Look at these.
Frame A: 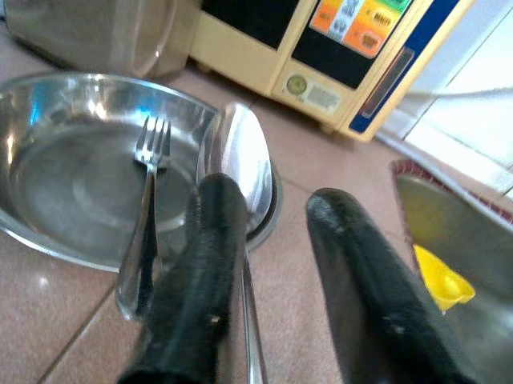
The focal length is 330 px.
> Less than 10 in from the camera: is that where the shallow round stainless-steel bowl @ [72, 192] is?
yes
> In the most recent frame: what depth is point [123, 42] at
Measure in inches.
9 in
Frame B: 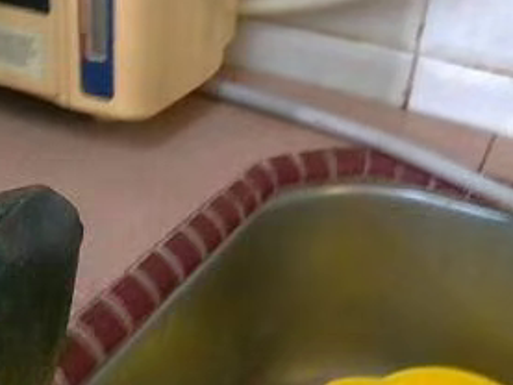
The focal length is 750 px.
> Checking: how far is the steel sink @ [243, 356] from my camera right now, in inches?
15 in
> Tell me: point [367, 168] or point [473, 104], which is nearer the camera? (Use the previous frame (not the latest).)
point [367, 168]
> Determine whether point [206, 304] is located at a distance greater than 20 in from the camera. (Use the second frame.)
no
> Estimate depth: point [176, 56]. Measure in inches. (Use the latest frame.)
14 in
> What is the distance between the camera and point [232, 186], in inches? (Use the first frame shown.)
4 in
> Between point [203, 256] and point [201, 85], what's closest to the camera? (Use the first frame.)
point [203, 256]
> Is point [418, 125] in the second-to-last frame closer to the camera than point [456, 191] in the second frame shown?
no
